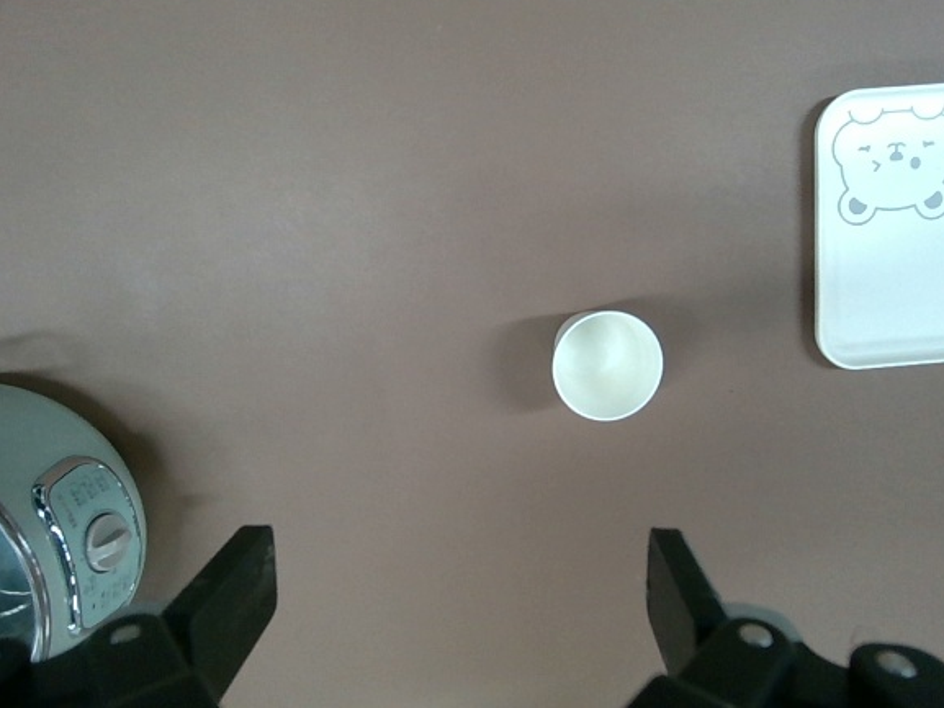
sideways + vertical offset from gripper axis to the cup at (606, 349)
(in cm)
right 9.6; up 0.9

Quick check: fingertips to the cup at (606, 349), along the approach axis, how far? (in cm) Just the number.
35.9

